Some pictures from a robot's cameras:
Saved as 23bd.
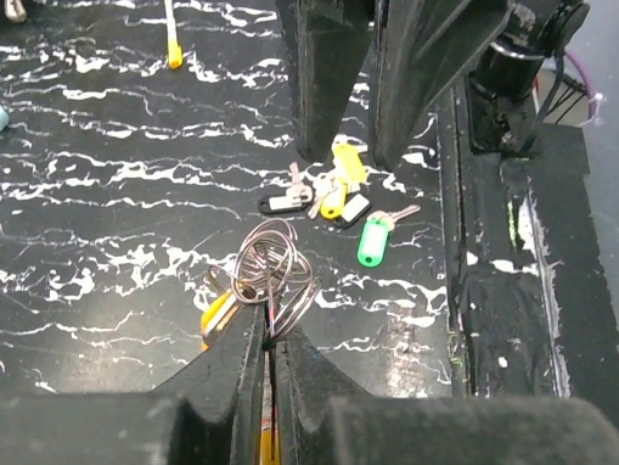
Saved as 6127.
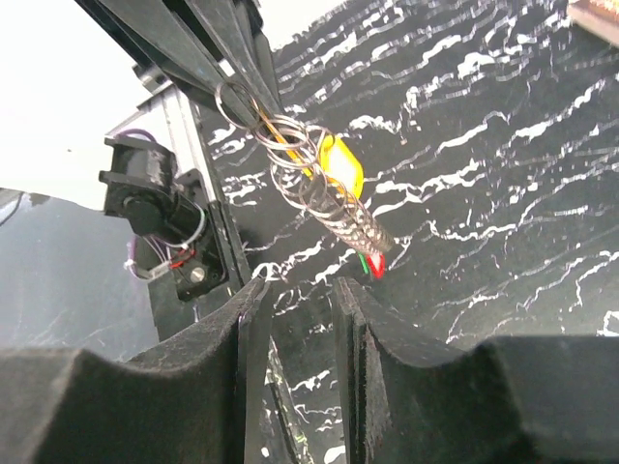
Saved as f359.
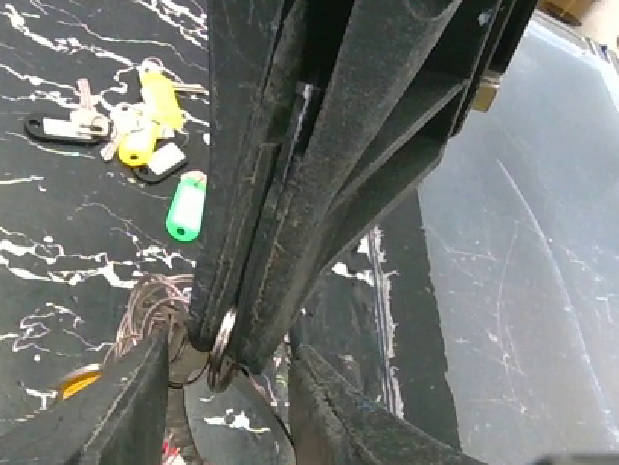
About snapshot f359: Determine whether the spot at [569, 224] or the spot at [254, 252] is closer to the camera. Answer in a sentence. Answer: In the comparison between the spot at [569, 224] and the spot at [254, 252], the closer to the camera is the spot at [254, 252].
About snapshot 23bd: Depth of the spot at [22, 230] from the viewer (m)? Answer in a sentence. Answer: The spot at [22, 230] is at a depth of 0.43 meters.
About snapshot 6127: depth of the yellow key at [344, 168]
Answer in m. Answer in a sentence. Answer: From where the picture was taken, the yellow key at [344, 168] is about 0.19 meters away.
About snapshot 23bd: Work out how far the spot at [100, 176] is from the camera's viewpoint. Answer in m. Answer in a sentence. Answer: By my estimate, the spot at [100, 176] is 0.47 meters from the camera.
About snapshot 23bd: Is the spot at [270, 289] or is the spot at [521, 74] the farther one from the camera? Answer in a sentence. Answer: Comparing the spot at [521, 74] and the spot at [270, 289], the more distant object is the spot at [521, 74].
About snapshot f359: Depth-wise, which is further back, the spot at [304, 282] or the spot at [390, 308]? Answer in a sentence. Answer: Of the spot at [304, 282] and the spot at [390, 308], the camera is farther from the spot at [390, 308].
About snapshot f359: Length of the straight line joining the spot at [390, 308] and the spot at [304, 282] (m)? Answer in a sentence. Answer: The actual distance between the spot at [390, 308] and the spot at [304, 282] is close to 0.31 meters.
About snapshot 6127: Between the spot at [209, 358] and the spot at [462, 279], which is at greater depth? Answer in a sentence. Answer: From the camera's viewpoint, the farther of the spot at [209, 358] and the spot at [462, 279] is the spot at [462, 279].
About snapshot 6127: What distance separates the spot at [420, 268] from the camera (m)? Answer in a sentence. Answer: The range from the camera to the spot at [420, 268] is 0.37 meters.
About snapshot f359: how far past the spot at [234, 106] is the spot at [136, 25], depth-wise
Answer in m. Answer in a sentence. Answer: Subtracting the depth of the spot at [234, 106] from that of the spot at [136, 25] gives 0.35 meters.
